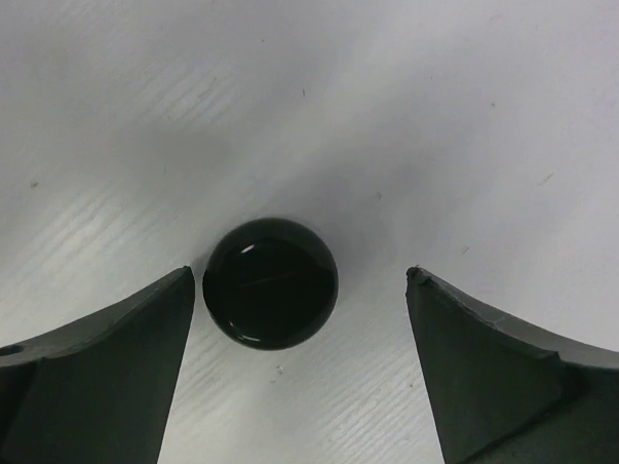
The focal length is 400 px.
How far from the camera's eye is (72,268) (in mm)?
147

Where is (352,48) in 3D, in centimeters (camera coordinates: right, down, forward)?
(1.6, -6.7, 14.6)

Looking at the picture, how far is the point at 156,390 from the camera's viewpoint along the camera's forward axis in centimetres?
11.0

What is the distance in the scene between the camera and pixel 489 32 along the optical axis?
0.151 metres

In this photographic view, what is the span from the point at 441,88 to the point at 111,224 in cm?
13.4

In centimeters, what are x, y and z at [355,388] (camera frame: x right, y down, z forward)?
(1.9, 6.6, 16.9)

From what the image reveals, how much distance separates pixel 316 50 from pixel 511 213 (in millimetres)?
101

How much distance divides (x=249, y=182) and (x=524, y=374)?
108 mm

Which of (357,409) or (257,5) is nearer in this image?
(257,5)

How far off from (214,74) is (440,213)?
3.98 inches

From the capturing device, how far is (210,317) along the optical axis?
0.512 ft

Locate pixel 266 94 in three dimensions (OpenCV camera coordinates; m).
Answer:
(-0.016, -0.050, 0.145)

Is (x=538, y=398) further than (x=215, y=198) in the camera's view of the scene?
No

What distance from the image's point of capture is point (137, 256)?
5.87 inches

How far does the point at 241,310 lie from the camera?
5.55 inches

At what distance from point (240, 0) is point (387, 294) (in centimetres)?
12.3

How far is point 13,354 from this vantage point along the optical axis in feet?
0.231

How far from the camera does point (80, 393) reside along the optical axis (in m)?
0.073

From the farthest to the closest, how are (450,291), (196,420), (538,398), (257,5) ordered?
(196,420) → (257,5) → (450,291) → (538,398)

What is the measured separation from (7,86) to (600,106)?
22.2 centimetres

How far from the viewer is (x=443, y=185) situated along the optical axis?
0.159m

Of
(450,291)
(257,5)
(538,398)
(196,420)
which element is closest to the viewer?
(538,398)

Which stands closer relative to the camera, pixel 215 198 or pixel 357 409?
pixel 215 198
